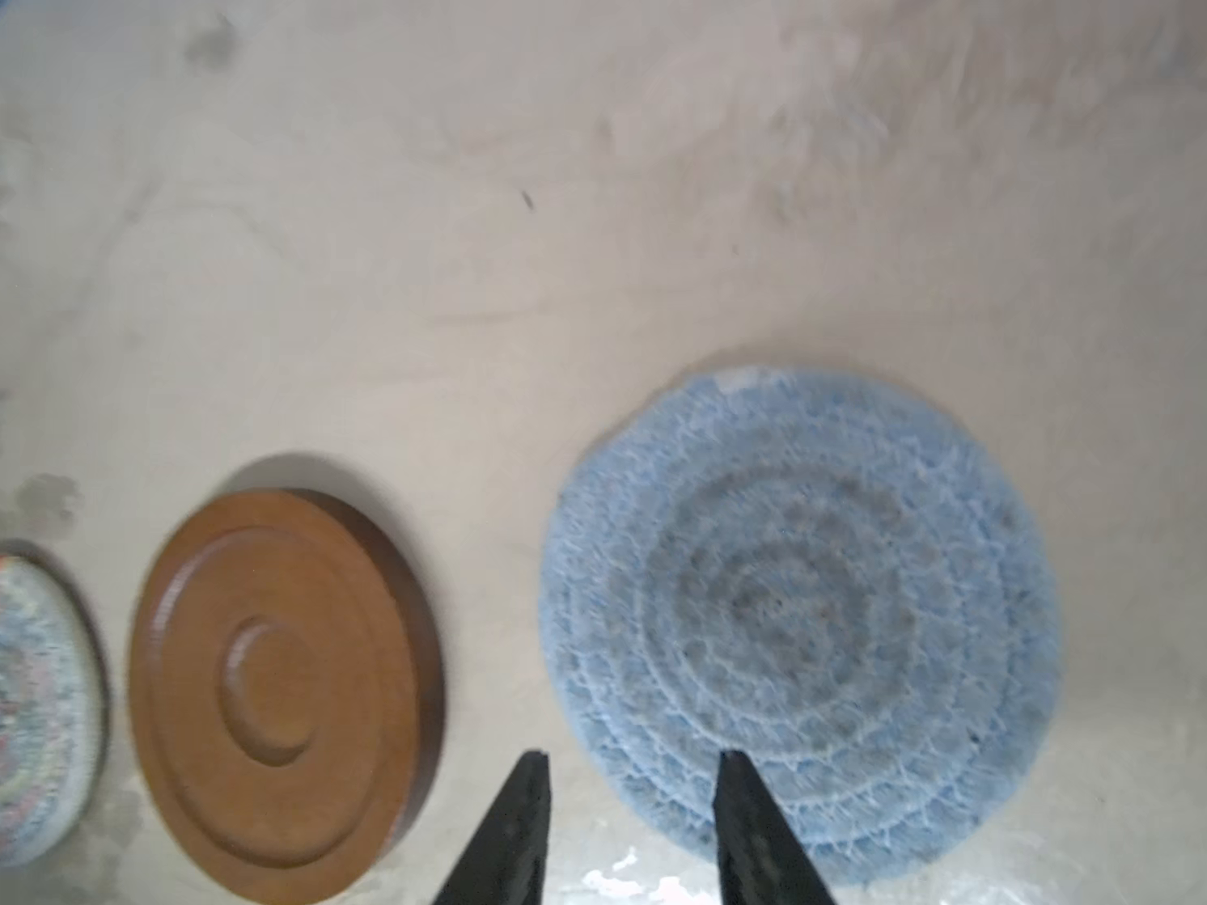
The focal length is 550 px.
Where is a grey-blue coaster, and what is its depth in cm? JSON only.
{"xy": [800, 591], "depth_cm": 11.7}
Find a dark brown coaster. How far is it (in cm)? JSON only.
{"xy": [282, 652], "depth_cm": 15.9}
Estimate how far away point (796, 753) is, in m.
0.118
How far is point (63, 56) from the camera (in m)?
0.202
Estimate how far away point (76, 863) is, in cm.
19.6
